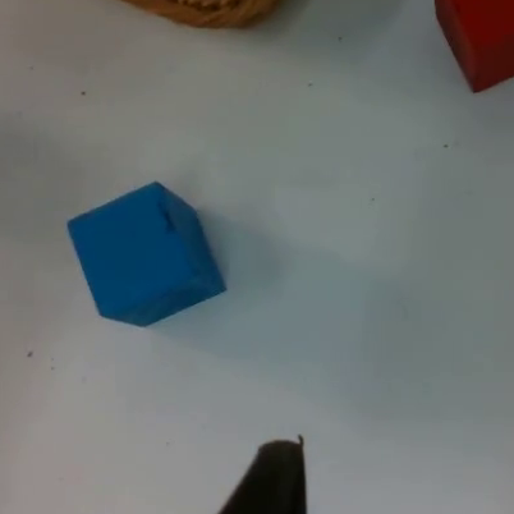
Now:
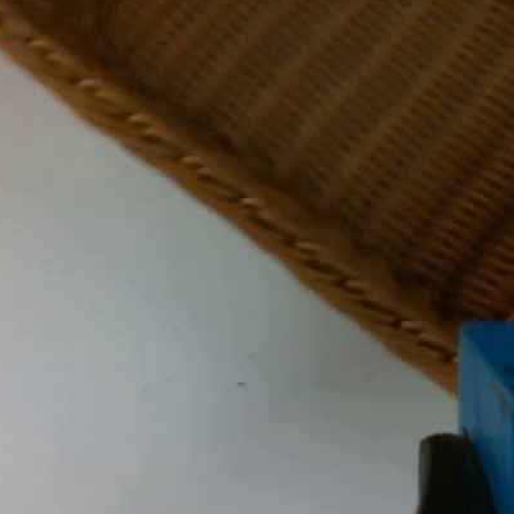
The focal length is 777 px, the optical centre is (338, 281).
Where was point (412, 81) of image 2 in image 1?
out of view
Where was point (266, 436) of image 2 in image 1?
[106, 123]
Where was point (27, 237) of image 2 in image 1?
out of view
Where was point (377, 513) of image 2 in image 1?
[190, 153]
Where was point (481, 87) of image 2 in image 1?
out of view
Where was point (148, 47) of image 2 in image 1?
out of view
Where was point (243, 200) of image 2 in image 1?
out of view
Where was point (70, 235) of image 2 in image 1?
out of view
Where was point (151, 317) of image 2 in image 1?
[14, 64]
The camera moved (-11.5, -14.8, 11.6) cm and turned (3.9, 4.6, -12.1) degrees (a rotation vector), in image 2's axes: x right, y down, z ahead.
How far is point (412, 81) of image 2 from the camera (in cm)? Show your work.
Match in image 1: out of view, so can't triangulate
Depth by eye: about 33.8 cm
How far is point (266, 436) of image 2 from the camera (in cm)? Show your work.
Match in image 1: (106, 123)
Lens distortion: small
Corrected for the turn = (106, 123) rotated by (-3.9, -4.6, 12.1) degrees = (74, 122)
Shift in y = 122 - 436 = -314 px
Pixels from centre = 122 - 281 = -159 px
Depth = (focal length * move down - pixels from centre * move ahead) / shift = (777 * (-14.8) - (-159) * 11.6) / (-314) = (-11499.6 - (-1844.4)) / (-314) = -9655.2 / (-314) = 30.7 cm
